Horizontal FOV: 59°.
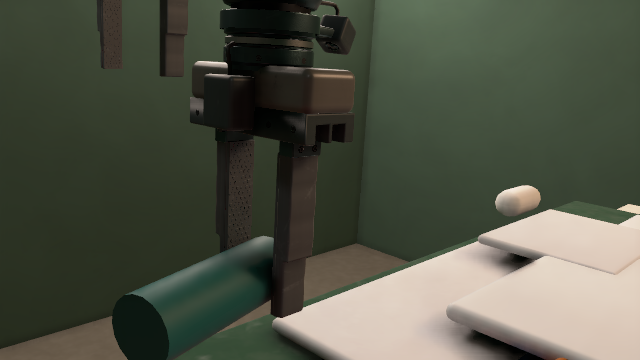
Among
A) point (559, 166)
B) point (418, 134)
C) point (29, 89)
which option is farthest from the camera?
point (418, 134)

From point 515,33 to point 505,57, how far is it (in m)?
0.113

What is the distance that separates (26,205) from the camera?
1975mm

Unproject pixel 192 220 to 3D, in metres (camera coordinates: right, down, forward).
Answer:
(-0.565, 0.179, 2.491)

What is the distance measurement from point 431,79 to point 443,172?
1.577 ft

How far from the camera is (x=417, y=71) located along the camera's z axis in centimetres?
293.6

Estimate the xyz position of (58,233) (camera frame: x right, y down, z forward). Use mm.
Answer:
(-964, 197, 2075)

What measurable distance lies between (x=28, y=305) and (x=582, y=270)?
1.904 m

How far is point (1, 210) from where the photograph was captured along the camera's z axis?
192.0 centimetres

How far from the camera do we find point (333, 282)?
2.771m

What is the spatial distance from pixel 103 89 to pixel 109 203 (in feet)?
1.447

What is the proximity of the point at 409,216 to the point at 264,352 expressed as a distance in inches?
96.02

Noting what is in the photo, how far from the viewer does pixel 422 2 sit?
2867mm

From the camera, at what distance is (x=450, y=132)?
111.80 inches

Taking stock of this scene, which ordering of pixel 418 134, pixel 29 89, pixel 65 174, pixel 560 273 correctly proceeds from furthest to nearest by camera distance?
pixel 418 134, pixel 65 174, pixel 29 89, pixel 560 273

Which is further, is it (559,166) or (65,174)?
(559,166)

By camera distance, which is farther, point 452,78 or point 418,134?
point 418,134

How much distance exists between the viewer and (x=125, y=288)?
2.318 metres

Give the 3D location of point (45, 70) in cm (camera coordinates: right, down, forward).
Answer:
(-94.3, -37.6, 193.4)

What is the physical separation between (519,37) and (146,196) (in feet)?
5.822

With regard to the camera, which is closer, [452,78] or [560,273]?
[560,273]

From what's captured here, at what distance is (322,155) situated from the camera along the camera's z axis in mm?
3012

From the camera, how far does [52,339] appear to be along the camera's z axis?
2.090 metres
